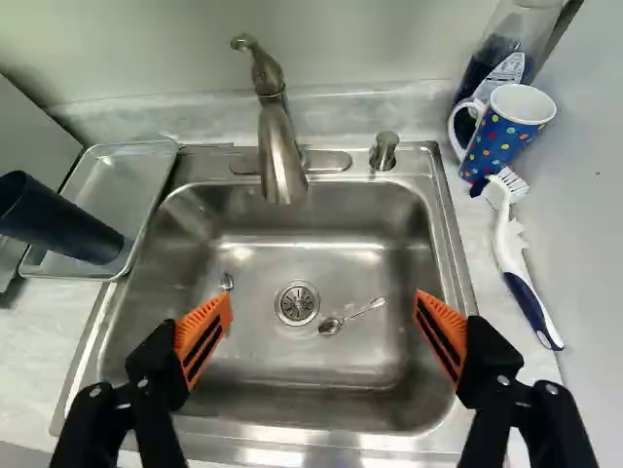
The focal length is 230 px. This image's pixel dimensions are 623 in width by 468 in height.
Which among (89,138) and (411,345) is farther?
(89,138)

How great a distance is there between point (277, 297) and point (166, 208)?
323 millimetres

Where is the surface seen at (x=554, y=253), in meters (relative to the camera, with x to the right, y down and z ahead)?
(0.339, 0.014, 0.329)

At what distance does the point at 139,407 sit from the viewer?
0.09 m

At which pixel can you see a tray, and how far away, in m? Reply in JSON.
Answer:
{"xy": [125, 175], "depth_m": 0.523}

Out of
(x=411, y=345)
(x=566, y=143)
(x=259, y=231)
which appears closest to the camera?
(x=566, y=143)

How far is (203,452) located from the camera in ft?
0.99

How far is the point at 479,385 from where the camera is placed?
4.23 inches

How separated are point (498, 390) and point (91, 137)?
0.83m

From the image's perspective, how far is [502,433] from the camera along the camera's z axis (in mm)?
83

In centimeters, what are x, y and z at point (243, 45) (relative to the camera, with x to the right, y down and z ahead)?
(-8.3, -21.5, 24.9)

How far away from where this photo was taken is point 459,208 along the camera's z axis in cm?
42.7

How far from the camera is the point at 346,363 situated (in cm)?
52.0

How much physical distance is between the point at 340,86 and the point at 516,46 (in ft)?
0.91

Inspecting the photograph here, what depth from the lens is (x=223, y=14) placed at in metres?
0.36

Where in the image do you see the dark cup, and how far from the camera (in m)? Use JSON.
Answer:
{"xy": [57, 222], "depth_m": 0.332}

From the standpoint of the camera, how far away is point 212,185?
1.641ft

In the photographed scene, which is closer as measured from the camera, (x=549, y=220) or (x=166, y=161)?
(x=549, y=220)

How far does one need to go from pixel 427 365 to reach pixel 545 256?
0.24 metres
